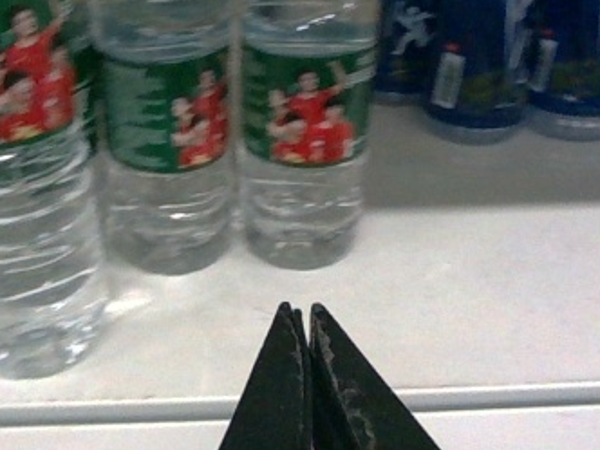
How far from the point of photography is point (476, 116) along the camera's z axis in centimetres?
48.6

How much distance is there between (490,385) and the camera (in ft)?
1.053

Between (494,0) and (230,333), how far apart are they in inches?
10.47

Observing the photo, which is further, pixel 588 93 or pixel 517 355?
pixel 588 93

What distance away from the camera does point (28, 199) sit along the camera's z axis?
0.832 ft

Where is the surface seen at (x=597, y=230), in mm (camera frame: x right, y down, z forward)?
(164, 2, 420)

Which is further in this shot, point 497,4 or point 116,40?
point 497,4

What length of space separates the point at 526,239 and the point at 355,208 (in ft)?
0.342

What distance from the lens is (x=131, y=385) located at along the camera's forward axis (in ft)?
1.002

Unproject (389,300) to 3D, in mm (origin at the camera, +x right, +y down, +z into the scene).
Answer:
(43, 37, 361)

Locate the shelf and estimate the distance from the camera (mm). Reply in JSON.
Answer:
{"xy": [506, 318], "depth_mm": 355}

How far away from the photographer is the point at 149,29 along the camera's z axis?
0.292 meters

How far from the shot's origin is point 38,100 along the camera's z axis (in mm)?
234

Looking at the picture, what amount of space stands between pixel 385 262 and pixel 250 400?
1.012 feet

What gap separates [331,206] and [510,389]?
0.371 ft

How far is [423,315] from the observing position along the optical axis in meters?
0.354

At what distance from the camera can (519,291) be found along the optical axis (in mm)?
372
